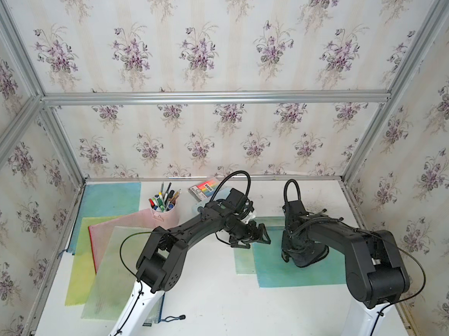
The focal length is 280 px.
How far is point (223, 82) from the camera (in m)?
0.970
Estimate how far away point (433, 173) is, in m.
0.840
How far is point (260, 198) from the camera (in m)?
1.172
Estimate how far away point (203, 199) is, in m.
1.144
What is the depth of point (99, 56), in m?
0.890
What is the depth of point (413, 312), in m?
0.913
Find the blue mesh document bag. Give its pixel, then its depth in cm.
(98, 200), 116.0 cm
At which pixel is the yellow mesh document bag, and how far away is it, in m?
(82, 274), 0.941 m
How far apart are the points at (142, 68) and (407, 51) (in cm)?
84.2
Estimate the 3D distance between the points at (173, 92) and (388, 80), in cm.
73.3
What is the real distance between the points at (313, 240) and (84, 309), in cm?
70.3
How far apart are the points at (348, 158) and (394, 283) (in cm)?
82.0
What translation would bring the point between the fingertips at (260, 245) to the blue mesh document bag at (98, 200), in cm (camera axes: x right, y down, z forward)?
-63.7, -15.9, 18.1
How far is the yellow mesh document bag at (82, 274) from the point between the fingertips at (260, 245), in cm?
61.2
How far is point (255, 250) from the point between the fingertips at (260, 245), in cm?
4.1
